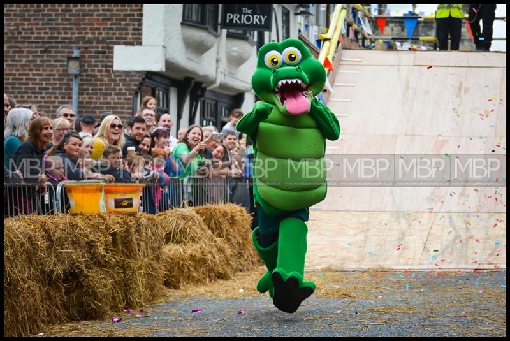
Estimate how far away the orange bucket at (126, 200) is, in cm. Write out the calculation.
Edges: (103, 187), (143, 187)
Actual size ~ 34.6 cm
Size in pixels = 143 - 103 = 40 px
Focal length ~ 950 px
Distance = focal length * actual size / size in pixels = 950 * 34.6 / 40 = 821.8 cm
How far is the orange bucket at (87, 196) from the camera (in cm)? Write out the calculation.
Edges: (67, 197), (104, 197)
Actual size ~ 30.0 cm
Size in pixels = 104 - 67 = 37 px
Distance = focal length * actual size / size in pixels = 950 * 30.0 / 37 = 770.3 cm
